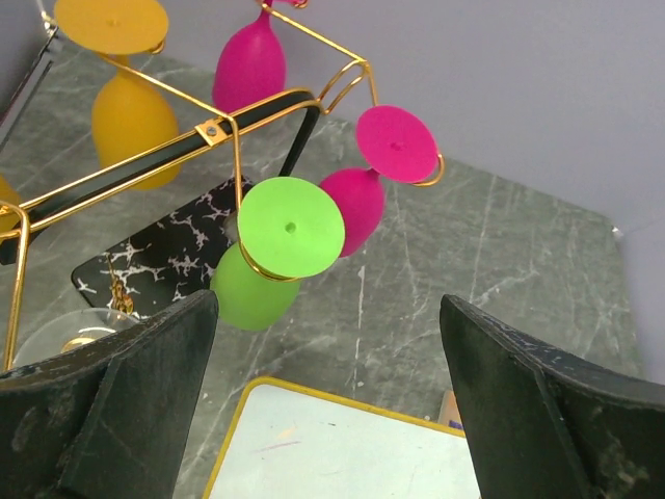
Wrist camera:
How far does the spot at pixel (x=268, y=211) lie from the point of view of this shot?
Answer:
As far as I can tell, the spot at pixel (x=268, y=211) is 27.7 cm from the camera.
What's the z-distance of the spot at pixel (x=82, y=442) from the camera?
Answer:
The estimated depth of the spot at pixel (x=82, y=442) from the camera is 6.8 cm.
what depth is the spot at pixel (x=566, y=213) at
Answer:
The estimated depth of the spot at pixel (x=566, y=213) from the camera is 86.2 cm.
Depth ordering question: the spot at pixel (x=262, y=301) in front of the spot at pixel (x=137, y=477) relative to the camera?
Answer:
Nope.
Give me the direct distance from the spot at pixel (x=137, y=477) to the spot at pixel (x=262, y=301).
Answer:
distance from the spot at pixel (x=137, y=477) to the spot at pixel (x=262, y=301) is roughly 25.5 cm
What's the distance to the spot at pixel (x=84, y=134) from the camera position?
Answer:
In camera coordinates, the spot at pixel (x=84, y=134) has a depth of 54.8 cm.
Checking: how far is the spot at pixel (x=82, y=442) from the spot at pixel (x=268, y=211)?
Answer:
A string stretched from the spot at pixel (x=82, y=442) to the spot at pixel (x=268, y=211) would measure 21.7 cm.
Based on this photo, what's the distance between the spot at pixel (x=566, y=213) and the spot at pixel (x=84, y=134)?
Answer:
The distance from the spot at pixel (x=566, y=213) to the spot at pixel (x=84, y=134) is 89.9 cm.
